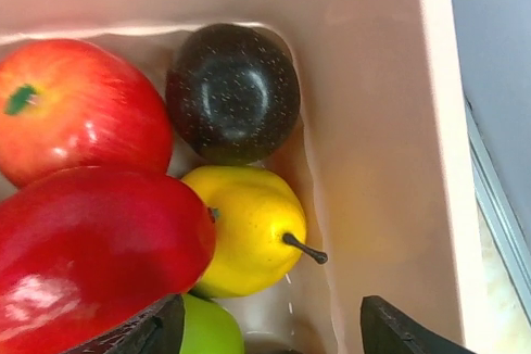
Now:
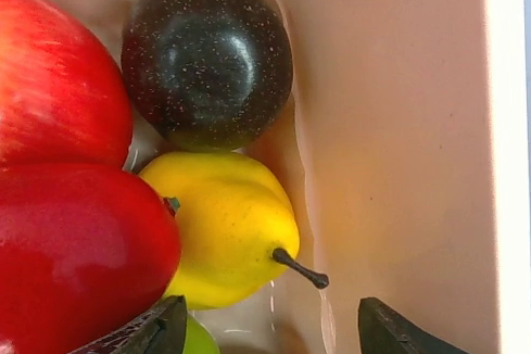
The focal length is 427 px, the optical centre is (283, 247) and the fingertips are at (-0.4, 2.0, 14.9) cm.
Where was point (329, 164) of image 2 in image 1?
[332, 175]
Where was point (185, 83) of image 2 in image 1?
[214, 107]
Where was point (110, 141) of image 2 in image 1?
[155, 154]
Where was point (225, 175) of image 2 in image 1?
[247, 181]
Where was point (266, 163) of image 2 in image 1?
[281, 175]
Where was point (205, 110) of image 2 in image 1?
[229, 128]
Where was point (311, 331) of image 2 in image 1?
[323, 326]
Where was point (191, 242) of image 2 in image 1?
[222, 234]
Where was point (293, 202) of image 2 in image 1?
[304, 206]
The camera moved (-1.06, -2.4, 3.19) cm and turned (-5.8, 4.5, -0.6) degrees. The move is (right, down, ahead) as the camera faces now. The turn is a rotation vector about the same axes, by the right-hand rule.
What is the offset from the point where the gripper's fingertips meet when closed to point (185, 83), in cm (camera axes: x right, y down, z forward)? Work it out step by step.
In image 1: (214, 107)
Lens distortion: small
Corrected for the turn = (214, 107) rotated by (5.8, -4.5, 0.6) degrees = (177, 54)
Parallax in y = 54 − 83 = -29 px
Pixels from centre = 54 − 247 = -193 px
Depth = (focal length × move down − pixels from centre × move ahead) / parallax = (427 × (-2.4) − (-193) × 3.19) / (-29) = (-1024.8 − (-615.67)) / (-29) = -409.13 / (-29) = 14.1 cm
Right of the camera = (x − centre x) × depth / focal length = (185 − 283) × 14.1 / 427 = -3.2 cm
Down from the camera = (y − centre y) × depth / focal length = (83 − 247) × 14.1 / 427 = -5.4 cm
From the fingertips = (right, down, depth) − fingertips = (-3.2, -5.4, 14.1) − (-0.4, 2.0, 14.9) = (-2.8, -7.4, -0.8) cm
Is that point where the fingertips would close? no
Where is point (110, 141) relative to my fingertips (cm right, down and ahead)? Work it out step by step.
In image 1: (155, 154)
Lens distortion: small
Corrected for the turn = (155, 154) rotated by (5.8, -4.5, 0.6) degrees = (114, 103)
Parallax in y = 103 − 141 = -38 px
Pixels from centre = 103 − 247 = -144 px
Depth = (focal length × move down − pixels from centre × move ahead) / parallax = (427 × (-2.4) − (-144) × 3.19) / (-38) = (-1024.8 − (-459.36)) / (-38) = -565.44 / (-38) = 14.9 cm
Right of the camera = (x − centre x) × depth / focal length = (110 − 283) × 14.9 / 427 = -6.0 cm
Down from the camera = (y − centre y) × depth / focal length = (141 − 247) × 14.9 / 427 = -3.7 cm
From the fingertips = (right, down, depth) − fingertips = (-6.0, -3.7, 14.9) − (-0.4, 2.0, 14.9) = (-5.6, -5.7, 0.0) cm
Is that point where the fingertips would close? no
